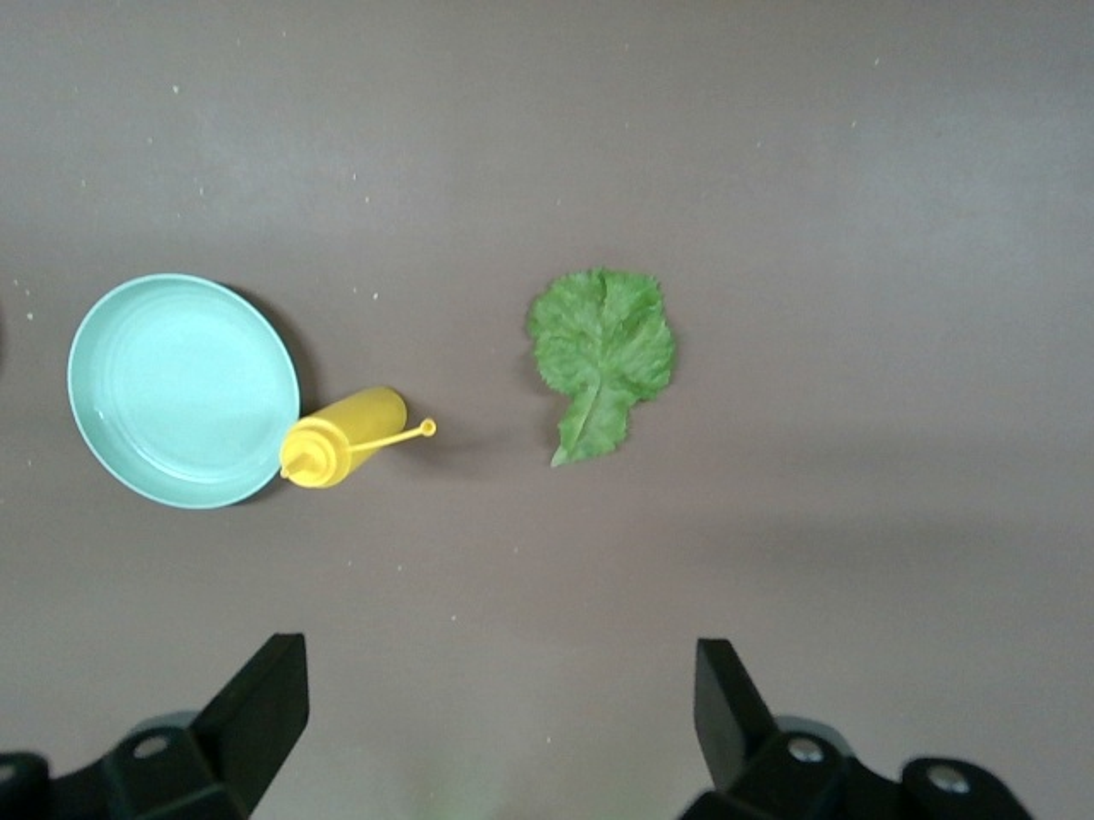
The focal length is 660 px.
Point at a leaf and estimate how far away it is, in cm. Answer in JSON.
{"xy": [599, 328], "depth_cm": 53.2}
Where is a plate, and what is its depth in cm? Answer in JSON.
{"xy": [183, 388], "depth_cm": 56.9}
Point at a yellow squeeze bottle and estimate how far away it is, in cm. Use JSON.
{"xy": [339, 436], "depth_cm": 43.4}
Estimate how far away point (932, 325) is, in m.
0.531
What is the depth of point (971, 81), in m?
0.494
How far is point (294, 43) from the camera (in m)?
0.514
